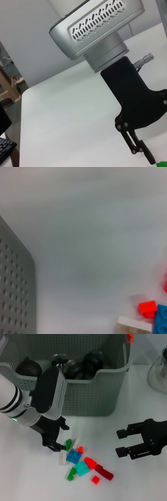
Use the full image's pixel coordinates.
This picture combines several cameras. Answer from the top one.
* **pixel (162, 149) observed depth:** 38.1 cm
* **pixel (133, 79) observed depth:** 31.9 cm
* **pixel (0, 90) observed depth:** 252.8 cm
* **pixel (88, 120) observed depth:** 51.1 cm
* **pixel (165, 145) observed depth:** 38.5 cm
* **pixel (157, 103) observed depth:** 32.5 cm
